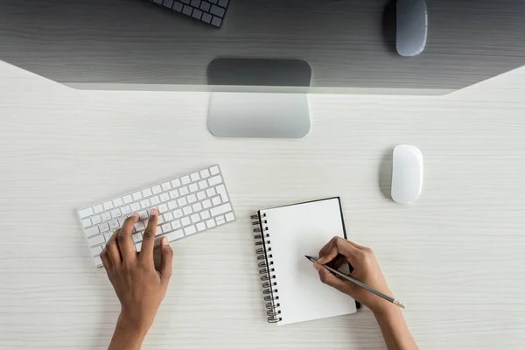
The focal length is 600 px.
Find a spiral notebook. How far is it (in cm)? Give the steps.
Location: (291, 262)
Opposite edges: (296, 204), (301, 321)
Size in pixels = √((301 − 296)² + (321 − 204)²) = 117 px
True size ≈ 22.3 cm
Depth = focal length × true size / size in pixels = 600 × 22.3 / 117 = 114.4 cm
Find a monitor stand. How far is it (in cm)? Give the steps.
Location: (258, 103)
Opposite edges: (211, 96), (307, 101)
Size in pixels = √((307 − 211)² + (101 − 96)²) = 96 px
True size ≈ 17.9 cm
Depth = focal length × true size / size in pixels = 600 × 17.9 / 96 = 111.9 cm
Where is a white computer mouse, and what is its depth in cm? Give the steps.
Location: (407, 174)
Opposite edges: (405, 203), (408, 144)
Size in pixels = √((408 − 405)² + (203 − 144)²) = 59 px
True size ≈ 11.3 cm
Depth = focal length × true size / size in pixels = 600 × 11.3 / 59 = 114.9 cm
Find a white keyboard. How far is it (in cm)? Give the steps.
Location: (171, 204)
Opposite edges: (85, 228), (227, 193)
Size in pixels = √((227 − 85)² + (228 − 193)²) = 146 px
True size ≈ 27.6 cm
Depth = focal length × true size / size in pixels = 600 × 27.6 / 146 = 113.4 cm
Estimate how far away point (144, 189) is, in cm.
113.9
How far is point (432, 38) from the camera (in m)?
0.924
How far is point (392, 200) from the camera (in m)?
1.182
